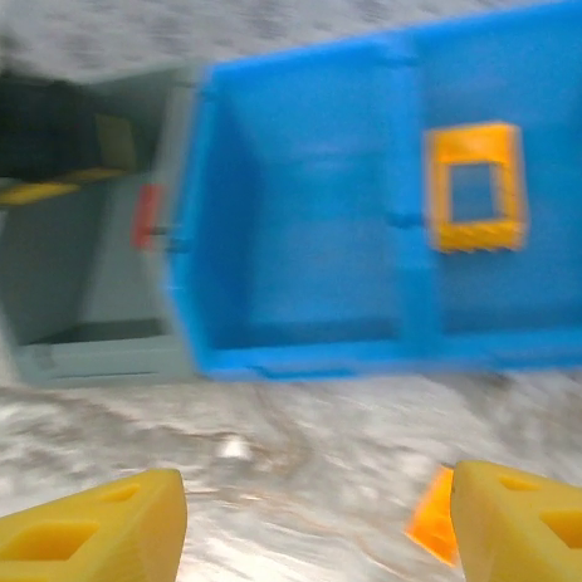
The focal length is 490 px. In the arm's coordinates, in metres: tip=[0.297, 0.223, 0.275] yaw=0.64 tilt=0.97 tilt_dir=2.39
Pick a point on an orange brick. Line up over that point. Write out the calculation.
Orange brick: at (430, 521)
Where the gripper would land: (415, 544)
Gap right in the picture ≈ 0.010 m
Gap up in the picture ≈ 0.012 m
Picture right, in the arm's axes = (cos(yaw), sin(yaw)) = (cos(0.64), sin(0.64)) = (0.802, 0.597)
Picture up, in the arm's axes = (-sin(yaw), cos(yaw)) = (-0.597, 0.802)
Move = gap right × picture right + gap up × picture up = 0.010 × (0.802, 0.597) + 0.012 × (-0.597, 0.802) = (0.001, 0.016) m
Target = tip + move = (0.297, 0.223) + (0.001, 0.016) = (0.298, 0.239) m
Distance to move = √(0.001² + 0.016²) = 0.016 m
Lined up before moving (within 0.02 m)? 0.016 < 0.02, so yes
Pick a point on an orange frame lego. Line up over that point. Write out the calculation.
Orange frame lego: at (474, 189)
Where the gripper would land: (415, 544)
Gap right in the picture ≈ 0.078 m
Gap up in the picture ≈ 0.265 m
Picture right, in the arm's axes = (cos(yaw), sin(yaw)) = (cos(0.64), sin(0.64)) = (0.802, 0.597)
Picture up, in the arm's axes = (-sin(yaw), cos(yaw)) = (-0.597, 0.802)
Move = gap right × picture right + gap up × picture up = 0.078 × (0.802, 0.597) + 0.265 × (-0.597, 0.802) = (-0.096, 0.259) m
Target = tip + move = (0.297, 0.223) + (-0.096, 0.259) = (0.201, 0.482) m
Distance to move = √((-0.096)² + 0.259²) = 0.276 m
Lined up before moving (within 0.02 m)? 0.276 ≥ 0.02, so no
